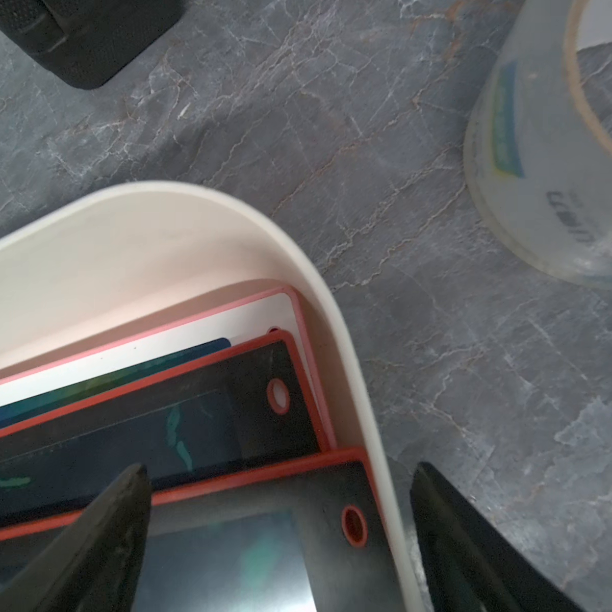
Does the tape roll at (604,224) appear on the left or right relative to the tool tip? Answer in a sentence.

In this image, the tape roll at (604,224) sits on the gripper's right.

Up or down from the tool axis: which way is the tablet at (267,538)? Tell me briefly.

You'd move down.

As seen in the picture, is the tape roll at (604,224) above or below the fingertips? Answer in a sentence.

In the picture, the tape roll at (604,224) is above the fingertips.

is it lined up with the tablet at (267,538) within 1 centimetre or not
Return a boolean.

False

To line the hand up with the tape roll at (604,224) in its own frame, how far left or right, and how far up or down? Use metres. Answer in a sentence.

It's 0.083 metres right and 0.064 metres up in the gripper's frame.

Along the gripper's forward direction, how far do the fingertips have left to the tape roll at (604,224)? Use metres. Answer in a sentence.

In the gripper's forward direction, the gap from the tips to the tape roll at (604,224) measures 0.026 metres.

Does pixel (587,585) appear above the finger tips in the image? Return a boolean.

False.

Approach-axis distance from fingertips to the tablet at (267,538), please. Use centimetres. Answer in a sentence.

In the gripper's forward direction, the gap from the tips to the tablet at (267,538) measures 0.6 centimetres.

